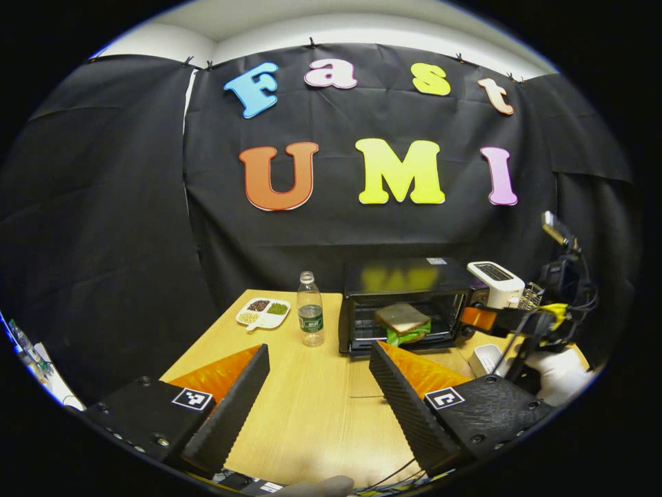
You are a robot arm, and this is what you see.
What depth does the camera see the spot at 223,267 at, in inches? 32.9 inches
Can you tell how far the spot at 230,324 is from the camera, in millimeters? 549 millimeters
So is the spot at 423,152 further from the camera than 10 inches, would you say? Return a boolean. true
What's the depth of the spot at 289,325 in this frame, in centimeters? 56.9 centimeters
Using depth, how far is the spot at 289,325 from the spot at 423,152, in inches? 33.0 inches
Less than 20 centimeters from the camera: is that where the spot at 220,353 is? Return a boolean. false
